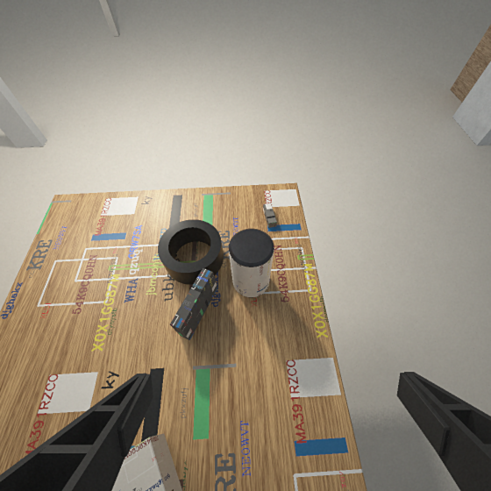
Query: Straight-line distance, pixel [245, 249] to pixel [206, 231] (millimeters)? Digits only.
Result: 134
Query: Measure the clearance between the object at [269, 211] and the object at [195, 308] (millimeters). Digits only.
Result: 167
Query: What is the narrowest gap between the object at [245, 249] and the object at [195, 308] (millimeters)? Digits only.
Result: 29
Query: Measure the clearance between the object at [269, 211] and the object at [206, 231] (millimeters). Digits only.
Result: 106
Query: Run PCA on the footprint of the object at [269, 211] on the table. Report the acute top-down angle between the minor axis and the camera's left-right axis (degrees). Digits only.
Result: 9
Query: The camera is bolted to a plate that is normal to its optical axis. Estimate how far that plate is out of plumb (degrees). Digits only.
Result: 57
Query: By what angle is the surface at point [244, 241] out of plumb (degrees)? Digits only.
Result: 90
